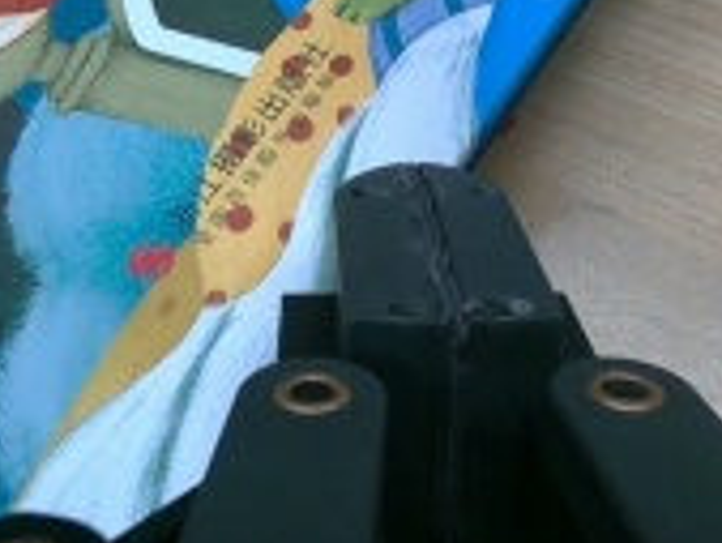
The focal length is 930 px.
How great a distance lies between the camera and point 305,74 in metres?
0.109

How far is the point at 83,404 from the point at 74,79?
0.140 ft

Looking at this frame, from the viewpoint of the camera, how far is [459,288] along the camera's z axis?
0.258ft

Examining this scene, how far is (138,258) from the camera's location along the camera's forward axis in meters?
0.098

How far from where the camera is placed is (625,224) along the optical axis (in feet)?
0.450

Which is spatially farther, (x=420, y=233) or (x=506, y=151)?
(x=506, y=151)

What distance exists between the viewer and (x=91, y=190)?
103mm

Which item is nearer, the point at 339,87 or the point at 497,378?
the point at 497,378

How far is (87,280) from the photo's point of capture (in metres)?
0.098

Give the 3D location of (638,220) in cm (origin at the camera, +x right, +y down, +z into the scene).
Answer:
(4.1, -0.8, 13.7)

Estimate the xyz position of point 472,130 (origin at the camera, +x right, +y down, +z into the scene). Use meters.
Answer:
(0.012, -0.016, 0.103)

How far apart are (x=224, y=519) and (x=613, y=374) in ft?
0.109

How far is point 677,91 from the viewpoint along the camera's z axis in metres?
0.144

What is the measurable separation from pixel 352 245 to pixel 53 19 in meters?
0.062

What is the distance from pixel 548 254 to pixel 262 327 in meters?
0.058

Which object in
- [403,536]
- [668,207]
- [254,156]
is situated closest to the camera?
[403,536]

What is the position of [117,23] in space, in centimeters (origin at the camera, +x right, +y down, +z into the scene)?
(-3.2, -3.2, 11.8)

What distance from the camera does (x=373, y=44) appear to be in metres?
0.110

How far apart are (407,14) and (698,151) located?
0.180 ft

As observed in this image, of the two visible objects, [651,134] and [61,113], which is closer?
[61,113]

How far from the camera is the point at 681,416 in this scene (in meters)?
0.069

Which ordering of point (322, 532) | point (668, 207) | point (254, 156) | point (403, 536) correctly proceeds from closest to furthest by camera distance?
point (322, 532) → point (403, 536) → point (254, 156) → point (668, 207)
